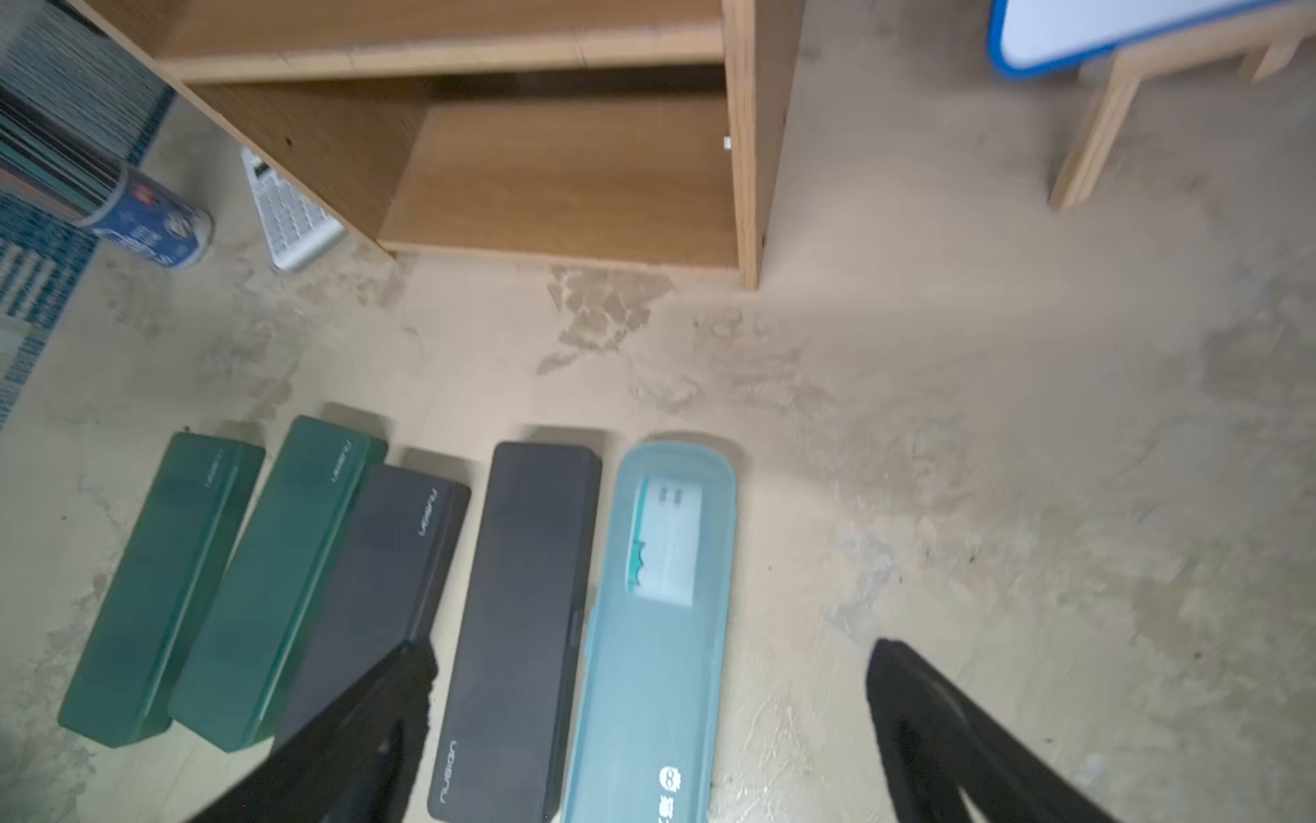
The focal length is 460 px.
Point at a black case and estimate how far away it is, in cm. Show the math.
Location: (519, 605)
Endpoints: (460, 626), (579, 644)
Apparent span = √((579 − 460)² + (644 − 626)²) = 120 px
True span ≈ 7.3 cm
Distance from the camera = focal length × true span / apparent span = 460 × 7.3 / 120 = 28.0 cm
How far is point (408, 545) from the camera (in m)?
0.301
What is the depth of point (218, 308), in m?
0.445
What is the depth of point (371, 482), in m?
0.321
